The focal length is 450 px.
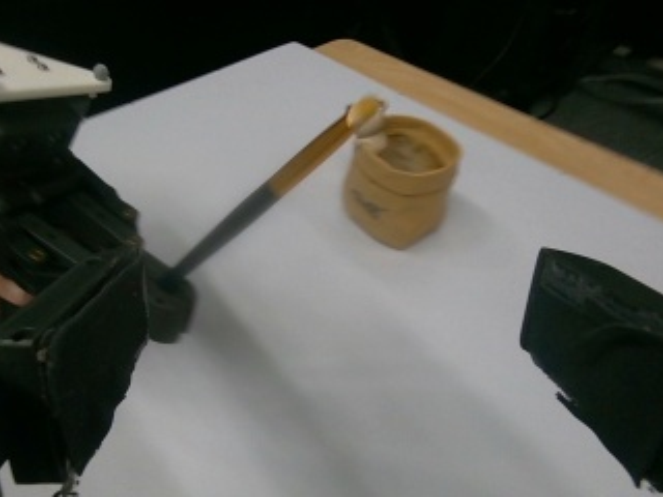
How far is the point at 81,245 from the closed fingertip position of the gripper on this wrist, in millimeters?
157

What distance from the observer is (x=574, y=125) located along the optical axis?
1.620m

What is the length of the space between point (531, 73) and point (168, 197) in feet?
4.980

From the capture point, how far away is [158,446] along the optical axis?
0.833 feet

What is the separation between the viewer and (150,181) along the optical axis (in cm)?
41.7

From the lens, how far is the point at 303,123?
19.22 inches

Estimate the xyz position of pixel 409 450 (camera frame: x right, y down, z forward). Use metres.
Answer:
(0.043, 0.115, 0.259)

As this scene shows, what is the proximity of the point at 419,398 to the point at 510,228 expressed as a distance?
0.175m

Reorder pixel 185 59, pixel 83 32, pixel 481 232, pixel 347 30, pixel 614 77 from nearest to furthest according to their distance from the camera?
pixel 481 232, pixel 83 32, pixel 185 59, pixel 347 30, pixel 614 77

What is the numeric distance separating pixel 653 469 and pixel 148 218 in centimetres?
38.0

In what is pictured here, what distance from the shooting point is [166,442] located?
255 millimetres

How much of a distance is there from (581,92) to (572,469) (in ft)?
6.057

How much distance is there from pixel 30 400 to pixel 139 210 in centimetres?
36.3

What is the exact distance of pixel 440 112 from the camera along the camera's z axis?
50.3 cm

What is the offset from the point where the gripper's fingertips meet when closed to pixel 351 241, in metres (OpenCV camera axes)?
(0.017, -0.014, 0.257)

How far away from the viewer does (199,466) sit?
247 millimetres

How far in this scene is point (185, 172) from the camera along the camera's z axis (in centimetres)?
42.5

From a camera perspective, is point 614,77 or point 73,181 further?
point 614,77

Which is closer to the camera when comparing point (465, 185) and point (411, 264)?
point (411, 264)

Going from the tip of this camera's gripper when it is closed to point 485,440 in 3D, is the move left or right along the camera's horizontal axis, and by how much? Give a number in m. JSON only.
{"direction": "right", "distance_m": 0.089}

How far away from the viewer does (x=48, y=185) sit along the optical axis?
0.204 m

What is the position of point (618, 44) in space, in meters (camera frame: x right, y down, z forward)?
(1.159, -0.831, 1.941)

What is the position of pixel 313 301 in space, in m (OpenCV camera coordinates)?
(-0.014, 0.038, 0.328)

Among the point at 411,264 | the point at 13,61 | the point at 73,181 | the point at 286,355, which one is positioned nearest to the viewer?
the point at 13,61

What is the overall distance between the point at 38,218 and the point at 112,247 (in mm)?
35

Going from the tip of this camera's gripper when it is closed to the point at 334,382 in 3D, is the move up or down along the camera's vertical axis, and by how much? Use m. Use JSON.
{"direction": "down", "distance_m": 0.076}
